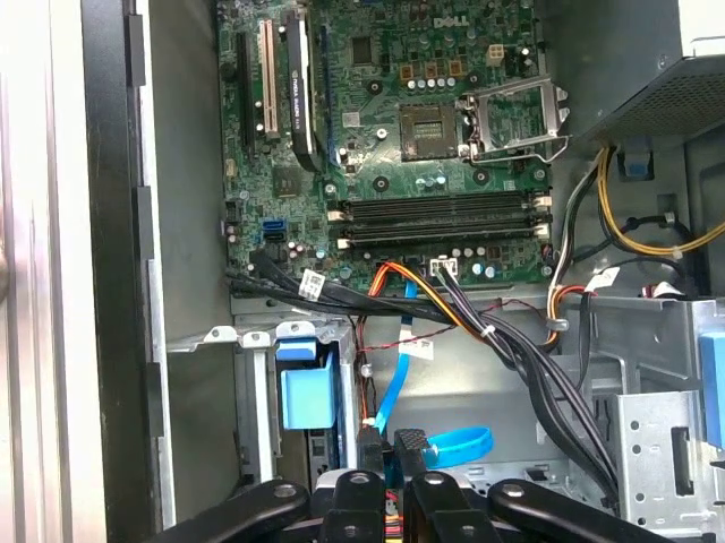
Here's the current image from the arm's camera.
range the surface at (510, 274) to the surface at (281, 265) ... 17.1 centimeters.
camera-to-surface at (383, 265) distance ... 31.1 centimeters.
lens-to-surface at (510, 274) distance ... 33.5 centimeters.
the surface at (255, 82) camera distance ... 34.3 centimeters.
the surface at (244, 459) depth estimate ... 35.5 centimeters.
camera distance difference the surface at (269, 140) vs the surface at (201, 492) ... 8.0 centimeters.
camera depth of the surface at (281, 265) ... 33.8 centimeters.
